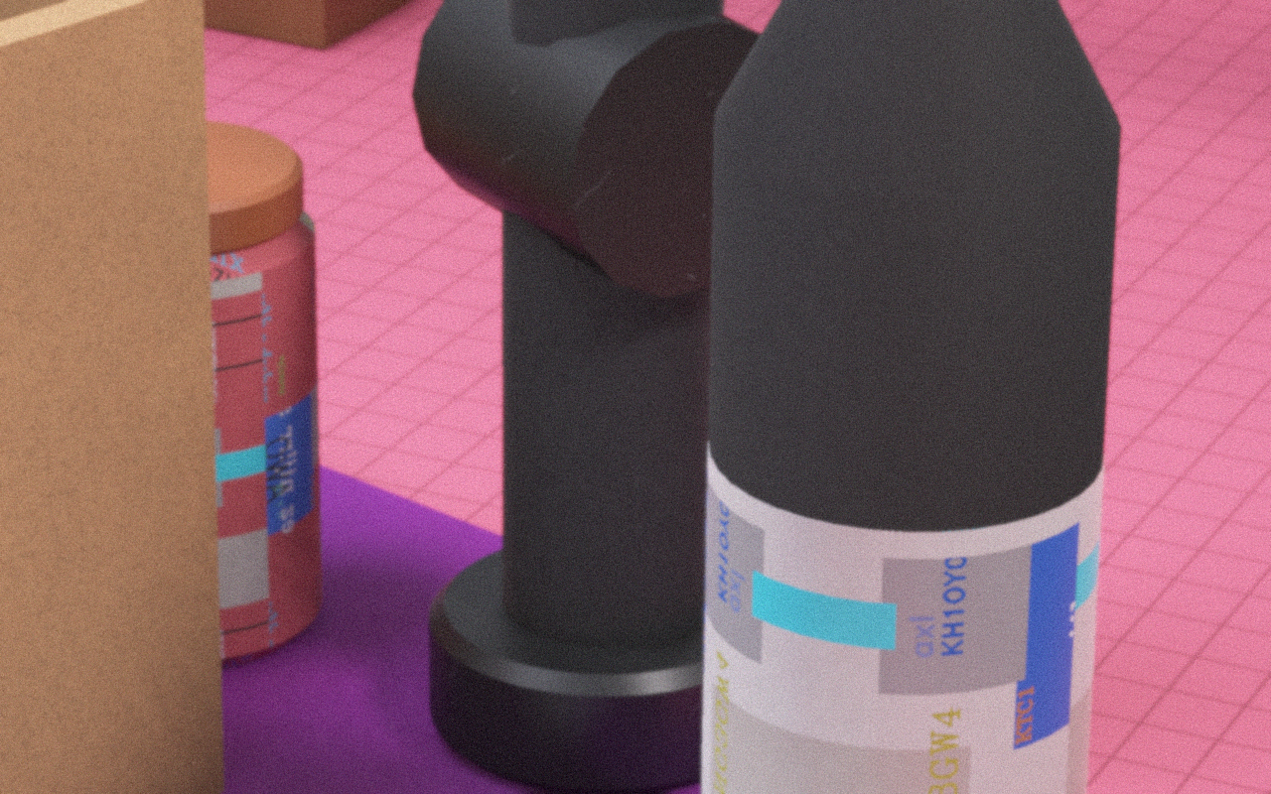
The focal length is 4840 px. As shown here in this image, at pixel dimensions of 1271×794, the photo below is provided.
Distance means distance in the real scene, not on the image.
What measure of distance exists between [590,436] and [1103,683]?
6.96 inches

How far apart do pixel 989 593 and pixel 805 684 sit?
0.046m

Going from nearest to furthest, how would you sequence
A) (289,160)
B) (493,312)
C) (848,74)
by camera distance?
1. (848,74)
2. (289,160)
3. (493,312)

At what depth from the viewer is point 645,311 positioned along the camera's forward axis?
1215mm

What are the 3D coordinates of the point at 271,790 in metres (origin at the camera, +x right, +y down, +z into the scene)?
(-0.094, 0.102, 1.252)

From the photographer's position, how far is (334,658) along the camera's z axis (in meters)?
1.321

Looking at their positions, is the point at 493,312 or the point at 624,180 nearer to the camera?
the point at 624,180

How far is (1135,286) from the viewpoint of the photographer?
157.5 centimetres

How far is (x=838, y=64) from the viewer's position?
1013 mm

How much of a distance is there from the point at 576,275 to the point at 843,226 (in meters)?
0.207

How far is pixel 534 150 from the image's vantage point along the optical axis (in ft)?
3.891

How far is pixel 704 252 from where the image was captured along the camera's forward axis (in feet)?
3.948

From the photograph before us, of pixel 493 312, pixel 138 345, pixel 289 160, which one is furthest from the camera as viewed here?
pixel 493 312

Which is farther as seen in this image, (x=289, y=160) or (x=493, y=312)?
(x=493, y=312)

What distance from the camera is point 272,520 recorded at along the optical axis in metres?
1.300

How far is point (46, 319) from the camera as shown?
3.791 feet

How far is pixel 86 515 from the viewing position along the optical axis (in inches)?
46.64

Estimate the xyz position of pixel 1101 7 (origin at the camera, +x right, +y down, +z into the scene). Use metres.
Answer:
(0.176, -0.147, 1.830)

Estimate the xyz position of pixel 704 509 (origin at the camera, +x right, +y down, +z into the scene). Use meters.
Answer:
(0.018, 0.029, 1.255)

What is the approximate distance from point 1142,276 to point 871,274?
58.0 cm

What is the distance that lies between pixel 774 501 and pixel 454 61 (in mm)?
214

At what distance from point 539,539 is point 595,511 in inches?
0.76

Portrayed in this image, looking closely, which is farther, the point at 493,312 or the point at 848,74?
the point at 493,312
